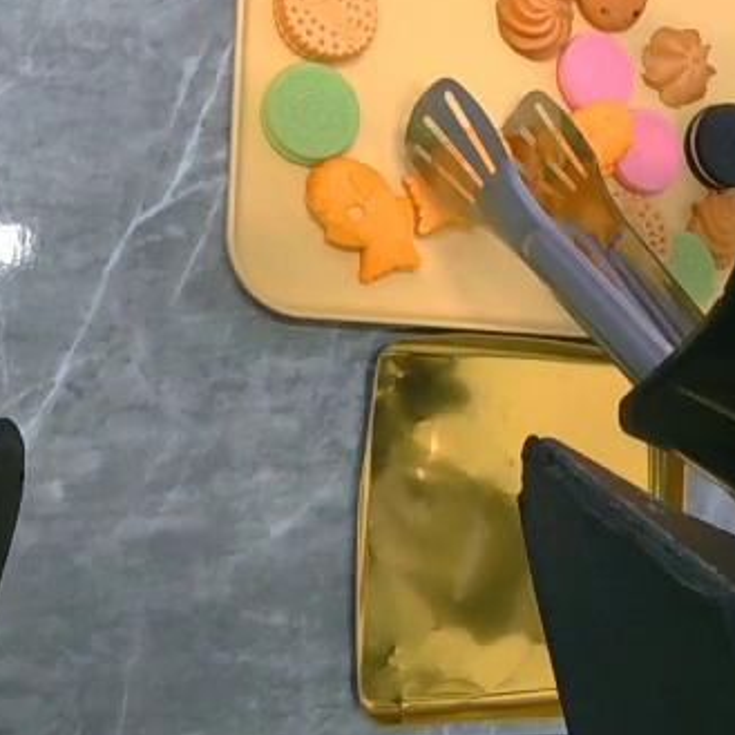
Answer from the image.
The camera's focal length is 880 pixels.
Suppose the camera faces due south. Is the tan cookie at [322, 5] on the east or west side of the pink disc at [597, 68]?
(A) west (B) east
(B)
Suppose a fan blew on the pink disc from the side that faces away from the centre of the picture. Which way would it get pushed, right or left?
(A) right (B) left
(B)
